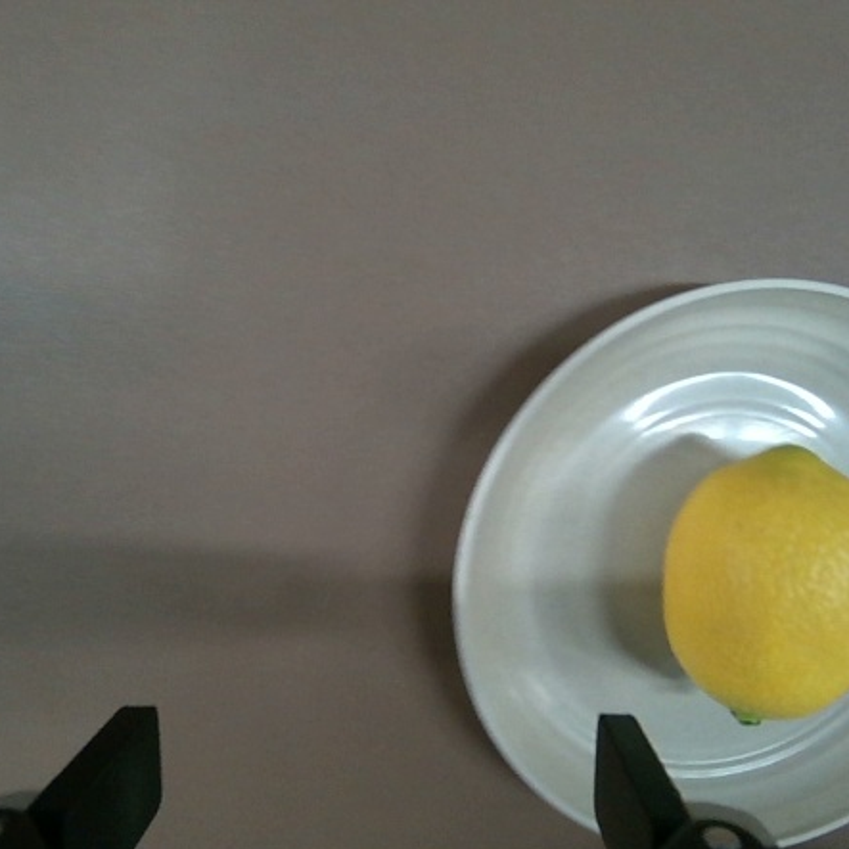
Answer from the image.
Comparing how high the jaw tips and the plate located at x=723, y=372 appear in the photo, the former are lower.
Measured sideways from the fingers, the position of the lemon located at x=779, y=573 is 0.098 m right.
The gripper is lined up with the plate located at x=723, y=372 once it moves 0.109 m right and 0.086 m up.
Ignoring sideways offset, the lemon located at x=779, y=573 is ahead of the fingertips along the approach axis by 0.022 m.
